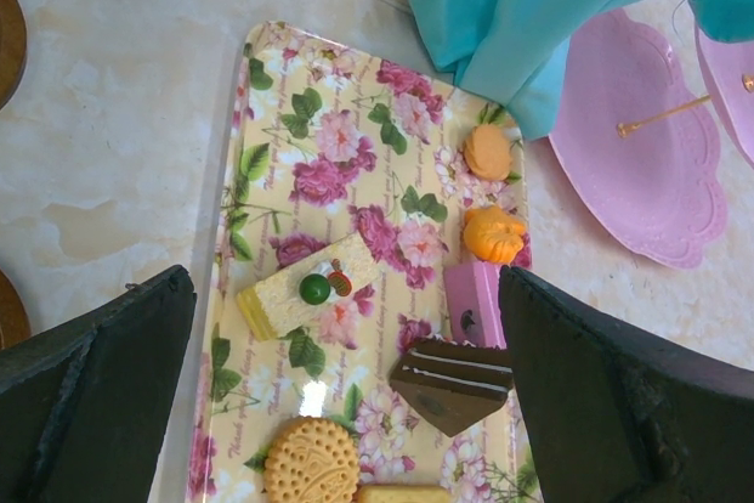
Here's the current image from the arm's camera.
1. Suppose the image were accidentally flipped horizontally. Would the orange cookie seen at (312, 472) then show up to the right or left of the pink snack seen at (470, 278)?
Right
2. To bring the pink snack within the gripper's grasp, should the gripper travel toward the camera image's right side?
Yes
